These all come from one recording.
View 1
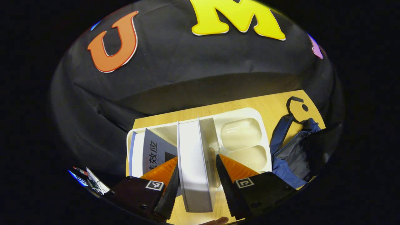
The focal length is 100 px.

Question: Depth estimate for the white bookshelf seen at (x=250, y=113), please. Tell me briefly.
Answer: Depth: 18.6 cm.

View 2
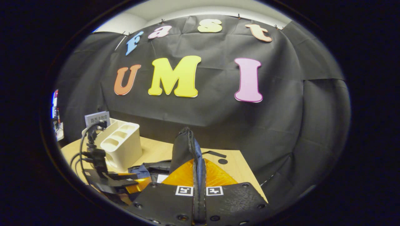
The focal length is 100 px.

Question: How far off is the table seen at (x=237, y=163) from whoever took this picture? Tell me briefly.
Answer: It's 50.5 cm away.

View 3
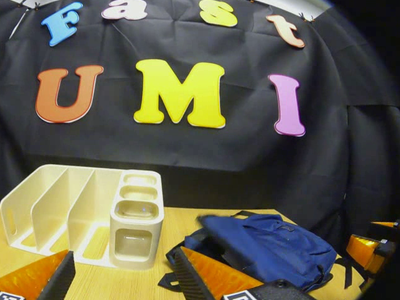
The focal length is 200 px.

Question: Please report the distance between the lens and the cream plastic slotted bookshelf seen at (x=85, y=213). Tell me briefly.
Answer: Maybe 36.4 cm.

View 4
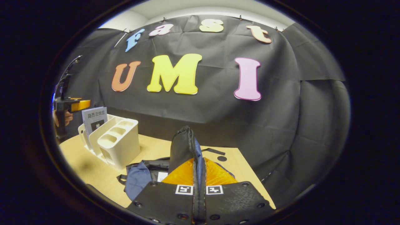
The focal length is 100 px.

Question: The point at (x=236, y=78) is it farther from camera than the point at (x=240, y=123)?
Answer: nope

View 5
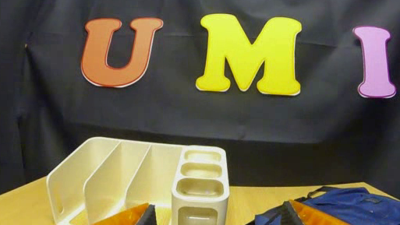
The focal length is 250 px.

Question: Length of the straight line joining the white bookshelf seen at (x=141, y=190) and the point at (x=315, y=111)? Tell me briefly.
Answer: Best guess: 56.1 cm.

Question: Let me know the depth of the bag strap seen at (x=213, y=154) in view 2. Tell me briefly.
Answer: Its depth is about 59.9 cm.

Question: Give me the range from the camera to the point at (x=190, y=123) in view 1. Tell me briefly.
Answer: 14.4 cm from the camera.

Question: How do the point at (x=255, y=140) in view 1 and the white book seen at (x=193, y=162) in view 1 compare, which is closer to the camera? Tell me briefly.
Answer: The white book seen at (x=193, y=162) in view 1 is nearer the lens.

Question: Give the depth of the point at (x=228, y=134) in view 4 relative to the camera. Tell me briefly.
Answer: Its depth is about 61.4 cm.

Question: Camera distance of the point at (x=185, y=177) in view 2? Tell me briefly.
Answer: 8.9 cm from the camera.

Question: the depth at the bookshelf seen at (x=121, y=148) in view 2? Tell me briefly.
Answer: That's 31.5 cm.

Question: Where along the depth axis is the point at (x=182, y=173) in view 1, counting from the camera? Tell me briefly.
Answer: About 9.8 cm from the camera.

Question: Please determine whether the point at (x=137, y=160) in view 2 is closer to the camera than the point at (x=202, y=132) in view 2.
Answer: yep

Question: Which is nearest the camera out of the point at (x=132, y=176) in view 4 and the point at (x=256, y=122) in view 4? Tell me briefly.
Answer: The point at (x=132, y=176) in view 4 is closer to the camera.

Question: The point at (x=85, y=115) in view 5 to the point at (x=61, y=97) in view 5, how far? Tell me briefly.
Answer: About 12.6 cm apart.

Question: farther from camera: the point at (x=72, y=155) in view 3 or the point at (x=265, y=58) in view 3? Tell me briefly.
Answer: The point at (x=265, y=58) in view 3, by depth.

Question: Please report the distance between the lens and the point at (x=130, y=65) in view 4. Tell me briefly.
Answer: It's roughly 59.2 cm from the lens.

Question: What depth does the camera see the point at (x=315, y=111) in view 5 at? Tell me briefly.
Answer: Its depth is about 70.4 cm.

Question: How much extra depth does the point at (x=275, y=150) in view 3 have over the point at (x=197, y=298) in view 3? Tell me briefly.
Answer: The gap is 65.7 cm.

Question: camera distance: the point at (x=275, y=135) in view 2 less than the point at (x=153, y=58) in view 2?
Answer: yep

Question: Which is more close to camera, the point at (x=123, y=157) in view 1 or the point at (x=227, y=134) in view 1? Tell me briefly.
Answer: That would be the point at (x=227, y=134) in view 1.

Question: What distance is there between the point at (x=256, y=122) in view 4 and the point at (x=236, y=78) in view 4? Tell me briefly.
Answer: Roughly 30.7 cm.

